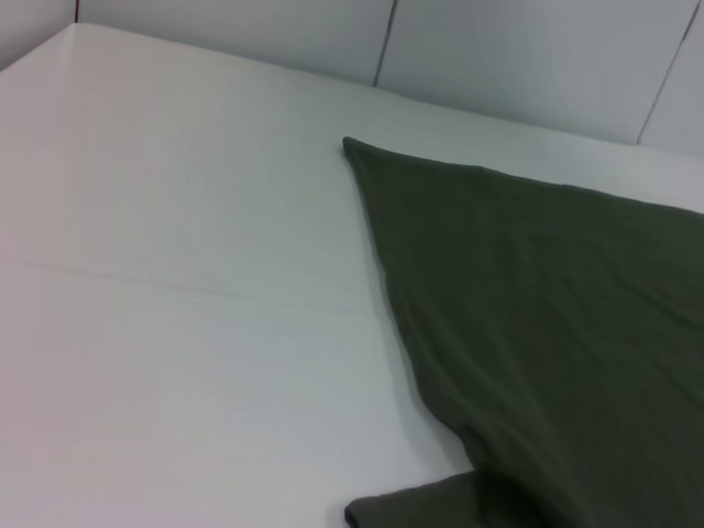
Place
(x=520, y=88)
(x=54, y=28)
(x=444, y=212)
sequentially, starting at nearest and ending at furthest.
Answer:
(x=444, y=212)
(x=54, y=28)
(x=520, y=88)

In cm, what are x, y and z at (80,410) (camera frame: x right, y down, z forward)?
(-10.2, 5.5, 26.1)

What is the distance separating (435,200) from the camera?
22.12 inches

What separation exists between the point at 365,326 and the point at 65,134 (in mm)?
291

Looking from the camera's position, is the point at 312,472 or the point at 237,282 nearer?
the point at 312,472

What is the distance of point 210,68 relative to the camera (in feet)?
2.54

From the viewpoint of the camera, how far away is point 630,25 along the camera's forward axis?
0.90 meters

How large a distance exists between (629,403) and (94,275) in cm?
28.6

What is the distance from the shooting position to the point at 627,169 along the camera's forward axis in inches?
32.23

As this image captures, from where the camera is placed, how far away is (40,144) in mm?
477

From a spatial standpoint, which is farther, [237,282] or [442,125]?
[442,125]

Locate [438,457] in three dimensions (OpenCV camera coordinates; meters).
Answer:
(0.040, 0.080, 0.285)

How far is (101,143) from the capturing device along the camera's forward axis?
19.87 inches

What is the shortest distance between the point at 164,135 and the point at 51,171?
127 mm

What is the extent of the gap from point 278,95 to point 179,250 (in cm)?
40.5

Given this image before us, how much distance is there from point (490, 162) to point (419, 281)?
0.33 meters

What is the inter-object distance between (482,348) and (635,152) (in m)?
0.67

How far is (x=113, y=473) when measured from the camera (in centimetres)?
23.8

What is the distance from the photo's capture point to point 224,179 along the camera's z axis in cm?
50.0

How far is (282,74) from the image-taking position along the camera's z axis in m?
0.84

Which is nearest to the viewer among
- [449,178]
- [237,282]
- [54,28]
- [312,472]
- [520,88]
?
[312,472]

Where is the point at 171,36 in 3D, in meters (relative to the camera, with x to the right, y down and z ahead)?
(-0.218, -0.292, 0.851)
